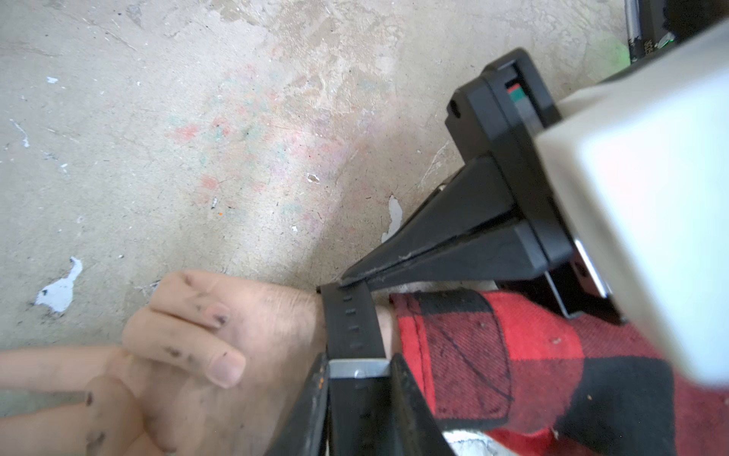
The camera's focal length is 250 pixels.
<question>Give me the depth of the spot at pixel (220, 95). (Unit: mm) A rough figure will do.</question>
<answer>Judging by eye, the spot at pixel (220, 95) is 209 millimetres from the camera.</answer>
<question>Report the depth value at the silver buckle @ (357, 368). (Unit: mm) A rough figure will do.</question>
<answer>From where the picture was taken, the silver buckle @ (357, 368) is about 89 millimetres away.</answer>
<question>what is distance of the watch @ (354, 324) to the camera
(Unit: mm) A rough figure will do.</question>
<answer>The watch @ (354, 324) has a depth from the camera of 103 millimetres.</answer>
